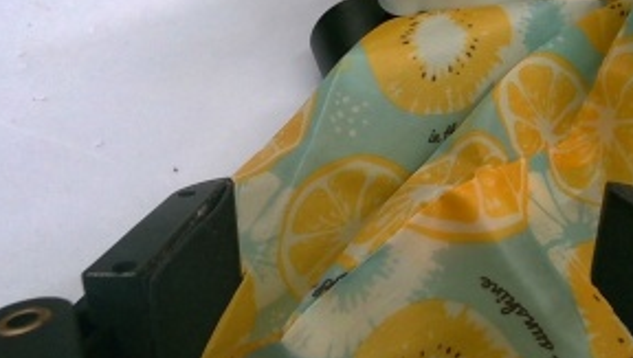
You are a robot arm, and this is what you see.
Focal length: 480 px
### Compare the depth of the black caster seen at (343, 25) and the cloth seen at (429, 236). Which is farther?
The more distant is the black caster.

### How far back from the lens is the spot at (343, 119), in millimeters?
Close to 130 millimeters.

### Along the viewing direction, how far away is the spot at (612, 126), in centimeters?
I'd estimate 12.5 centimeters.

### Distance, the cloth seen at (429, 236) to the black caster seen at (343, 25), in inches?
Estimated: 3.6 inches.

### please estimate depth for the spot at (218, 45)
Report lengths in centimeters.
Approximately 20.4 centimeters.

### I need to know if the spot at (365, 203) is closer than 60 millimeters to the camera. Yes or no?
no

